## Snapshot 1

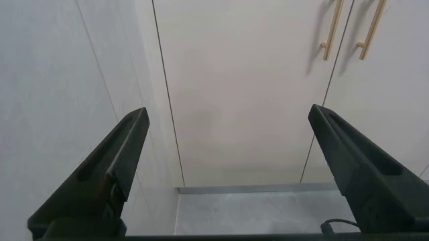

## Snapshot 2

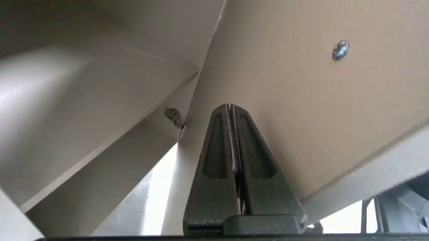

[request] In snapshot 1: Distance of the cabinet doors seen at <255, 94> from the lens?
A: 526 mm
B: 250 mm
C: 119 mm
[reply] A
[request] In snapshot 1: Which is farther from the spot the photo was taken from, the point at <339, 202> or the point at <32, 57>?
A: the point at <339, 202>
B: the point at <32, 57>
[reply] A
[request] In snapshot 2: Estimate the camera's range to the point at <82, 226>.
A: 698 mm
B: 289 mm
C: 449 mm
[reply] C
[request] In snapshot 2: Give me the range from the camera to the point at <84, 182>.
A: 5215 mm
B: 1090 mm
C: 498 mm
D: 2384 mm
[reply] C
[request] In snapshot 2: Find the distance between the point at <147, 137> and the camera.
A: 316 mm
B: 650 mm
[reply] B
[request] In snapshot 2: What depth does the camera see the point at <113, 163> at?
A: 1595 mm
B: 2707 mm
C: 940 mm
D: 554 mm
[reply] D
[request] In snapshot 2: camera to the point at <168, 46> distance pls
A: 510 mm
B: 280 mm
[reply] A
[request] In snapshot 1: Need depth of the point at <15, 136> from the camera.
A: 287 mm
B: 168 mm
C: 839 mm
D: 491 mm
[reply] B
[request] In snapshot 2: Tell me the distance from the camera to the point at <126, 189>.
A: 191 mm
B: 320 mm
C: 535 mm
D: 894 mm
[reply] C
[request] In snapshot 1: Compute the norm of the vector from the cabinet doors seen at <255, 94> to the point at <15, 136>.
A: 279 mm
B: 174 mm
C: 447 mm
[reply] C
